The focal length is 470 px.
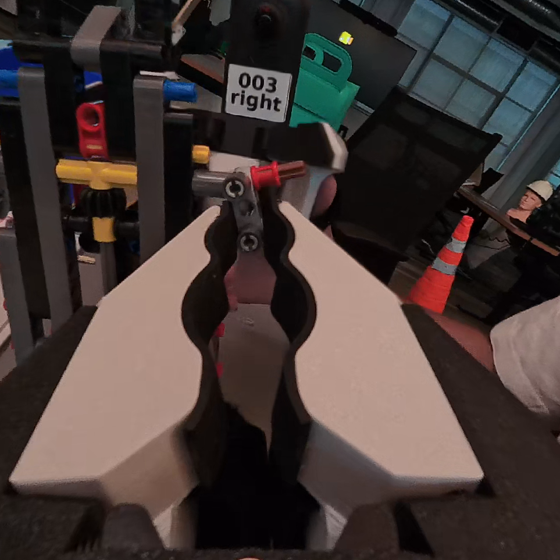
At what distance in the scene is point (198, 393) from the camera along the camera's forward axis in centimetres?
7.7

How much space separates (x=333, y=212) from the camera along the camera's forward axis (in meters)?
1.395

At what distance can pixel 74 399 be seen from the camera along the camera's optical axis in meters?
0.075

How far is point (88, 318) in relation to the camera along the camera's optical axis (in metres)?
0.091

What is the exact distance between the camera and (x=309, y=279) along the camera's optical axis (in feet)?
0.341

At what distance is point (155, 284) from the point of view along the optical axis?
10.0 cm

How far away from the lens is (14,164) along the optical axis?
128 millimetres

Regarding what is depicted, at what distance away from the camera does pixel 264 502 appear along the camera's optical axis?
0.278m

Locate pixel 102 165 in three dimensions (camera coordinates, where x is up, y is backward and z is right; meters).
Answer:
(0.034, -0.131, -0.052)

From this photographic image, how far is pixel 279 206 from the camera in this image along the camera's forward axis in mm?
128
